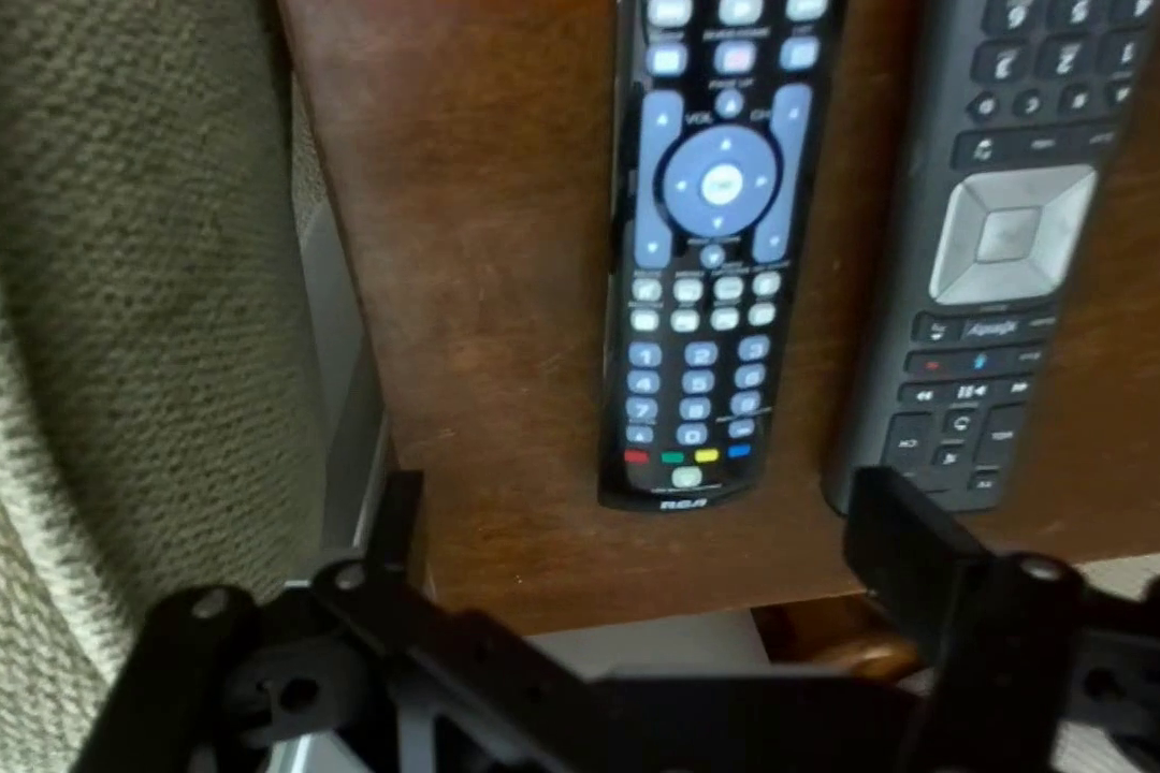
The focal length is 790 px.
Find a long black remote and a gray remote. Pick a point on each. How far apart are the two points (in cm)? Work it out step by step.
Long black remote: pixel (702, 278), depth ~ 19.0 cm
Gray remote: pixel (1010, 235), depth ~ 18.9 cm
Difference across the image ~ 7.4 cm
Depth difference = 19.0 - 18.9 = 0.1 cm
Distance = sqrt(difference across the image**2 + depth difference**2) = sqrt(7.4**2 + 0.1**2) = 7.4 cm
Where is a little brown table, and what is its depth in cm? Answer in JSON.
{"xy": [488, 268], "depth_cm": 21.7}
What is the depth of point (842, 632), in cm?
62.1
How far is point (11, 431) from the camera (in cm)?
11.2
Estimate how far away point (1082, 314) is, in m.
0.230
